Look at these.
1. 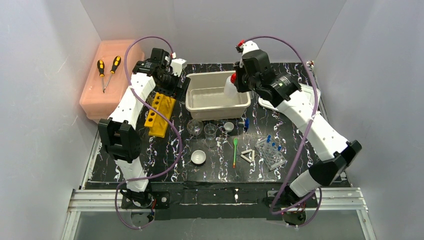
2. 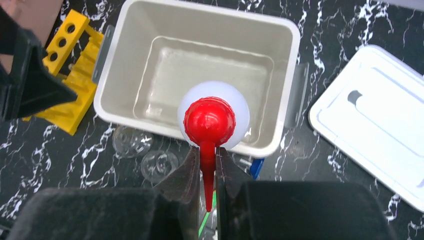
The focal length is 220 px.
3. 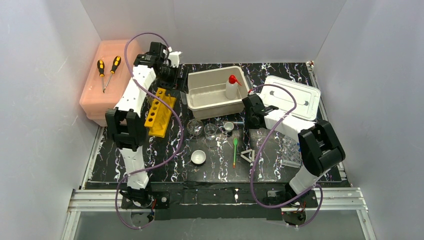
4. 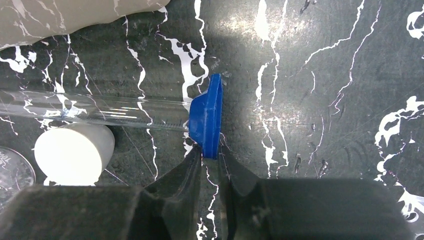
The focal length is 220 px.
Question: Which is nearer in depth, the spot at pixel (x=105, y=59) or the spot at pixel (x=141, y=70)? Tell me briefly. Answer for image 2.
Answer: The spot at pixel (x=105, y=59).

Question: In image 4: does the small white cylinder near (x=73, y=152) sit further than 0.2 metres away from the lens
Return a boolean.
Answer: false

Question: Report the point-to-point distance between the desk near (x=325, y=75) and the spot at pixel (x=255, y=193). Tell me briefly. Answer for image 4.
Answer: About 0.144 metres.

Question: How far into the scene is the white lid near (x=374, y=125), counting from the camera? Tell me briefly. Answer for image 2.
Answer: Close to 0.436 metres.

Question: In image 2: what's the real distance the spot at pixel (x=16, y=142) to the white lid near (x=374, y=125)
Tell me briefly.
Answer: About 0.782 metres.

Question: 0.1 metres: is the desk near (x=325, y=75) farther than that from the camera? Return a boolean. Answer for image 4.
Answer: true

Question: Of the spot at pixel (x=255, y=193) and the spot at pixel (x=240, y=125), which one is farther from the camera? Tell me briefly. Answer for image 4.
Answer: The farther one is the spot at pixel (x=240, y=125).

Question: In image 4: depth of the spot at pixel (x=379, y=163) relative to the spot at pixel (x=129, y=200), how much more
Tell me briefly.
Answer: Around 0.141 metres, I think.

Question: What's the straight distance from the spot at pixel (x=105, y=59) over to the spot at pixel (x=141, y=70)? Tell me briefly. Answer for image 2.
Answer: Roughly 0.079 metres.

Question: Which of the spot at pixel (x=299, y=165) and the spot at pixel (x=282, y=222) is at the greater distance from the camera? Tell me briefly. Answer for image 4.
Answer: The farther one is the spot at pixel (x=299, y=165).

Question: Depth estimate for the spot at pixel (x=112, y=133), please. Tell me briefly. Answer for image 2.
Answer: Somewhere near 0.479 metres.

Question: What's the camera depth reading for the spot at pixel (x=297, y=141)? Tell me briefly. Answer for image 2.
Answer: It's about 0.448 metres away.

